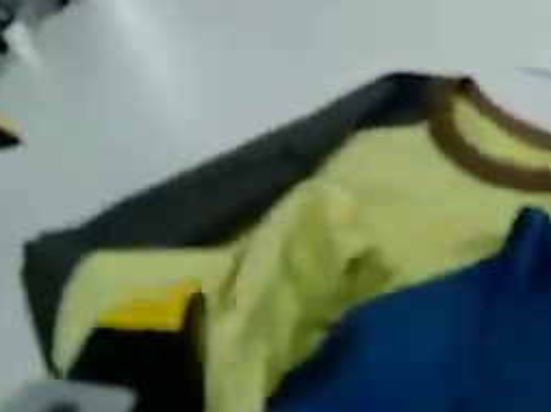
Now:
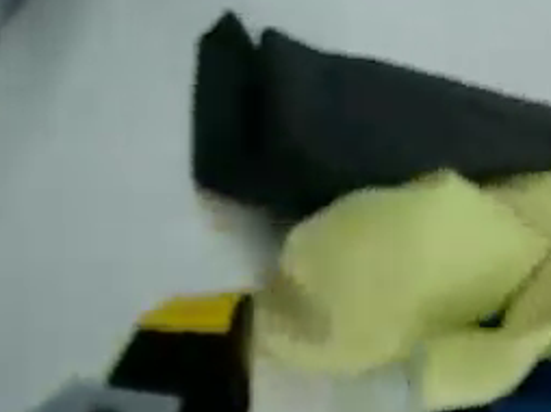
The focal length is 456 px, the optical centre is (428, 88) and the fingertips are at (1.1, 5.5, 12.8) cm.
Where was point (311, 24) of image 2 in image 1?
[108, 192]
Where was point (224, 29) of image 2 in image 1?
[31, 256]
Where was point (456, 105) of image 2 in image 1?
[181, 191]
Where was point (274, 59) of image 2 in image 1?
[47, 260]
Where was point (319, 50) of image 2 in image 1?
[80, 224]
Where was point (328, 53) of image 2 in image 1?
[89, 220]
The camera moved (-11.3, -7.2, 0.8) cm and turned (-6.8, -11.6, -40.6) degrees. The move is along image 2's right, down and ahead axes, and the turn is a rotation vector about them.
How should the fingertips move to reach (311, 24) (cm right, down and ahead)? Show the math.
Match in image 1: (108, 192)
Lens distortion: too large to triangulate
Depth ≈ 31.9 cm
Right of the camera ≈ -8.5 cm
Down from the camera ≈ -4.6 cm
Offset = (right, down, depth) - fingertips = (-8.5, -4.6, 31.9) - (1.1, 5.5, 12.8) = (-9.6, -10.1, 19.1) cm
Would the fingertips close on that exact spot? no
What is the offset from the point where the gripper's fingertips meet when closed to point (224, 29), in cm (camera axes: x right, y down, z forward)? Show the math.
Match in image 1: (31, 256)
Lens distortion: too large to triangulate
Depth ≈ 27.2 cm
Right of the camera ≈ -13.2 cm
Down from the camera ≈ -3.8 cm
Offset = (right, down, depth) - fingertips = (-13.2, -3.8, 27.2) - (1.1, 5.5, 12.8) = (-14.3, -9.3, 14.4) cm
Would the fingertips close on that exact spot? no
